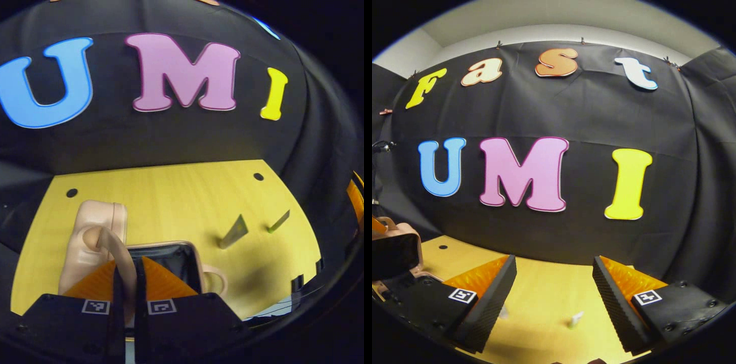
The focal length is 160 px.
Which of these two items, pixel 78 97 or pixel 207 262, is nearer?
pixel 78 97

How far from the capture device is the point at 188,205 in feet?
1.953

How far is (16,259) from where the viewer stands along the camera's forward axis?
376mm

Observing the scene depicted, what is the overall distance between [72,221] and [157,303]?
0.552 meters

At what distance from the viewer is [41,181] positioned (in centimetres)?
57.3

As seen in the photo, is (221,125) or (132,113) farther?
(221,125)

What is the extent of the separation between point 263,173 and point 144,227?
2.258 ft

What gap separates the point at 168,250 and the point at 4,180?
76.3 cm

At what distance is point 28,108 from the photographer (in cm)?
26.4

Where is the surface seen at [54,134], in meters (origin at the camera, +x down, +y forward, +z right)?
(-0.194, 0.401, -0.418)

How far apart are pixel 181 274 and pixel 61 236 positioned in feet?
1.370

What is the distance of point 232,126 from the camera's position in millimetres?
615

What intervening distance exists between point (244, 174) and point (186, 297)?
782 millimetres

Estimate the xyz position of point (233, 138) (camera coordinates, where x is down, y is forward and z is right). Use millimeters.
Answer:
(-212, 673, 238)

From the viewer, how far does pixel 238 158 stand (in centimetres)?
82.4

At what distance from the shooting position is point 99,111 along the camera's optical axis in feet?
1.334

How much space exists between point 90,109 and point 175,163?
441mm

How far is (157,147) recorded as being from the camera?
0.613 metres

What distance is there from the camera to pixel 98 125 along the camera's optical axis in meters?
0.451

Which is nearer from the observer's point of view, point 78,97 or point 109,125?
point 78,97

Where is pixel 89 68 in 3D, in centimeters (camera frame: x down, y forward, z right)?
(-35.3, 27.7, -20.7)
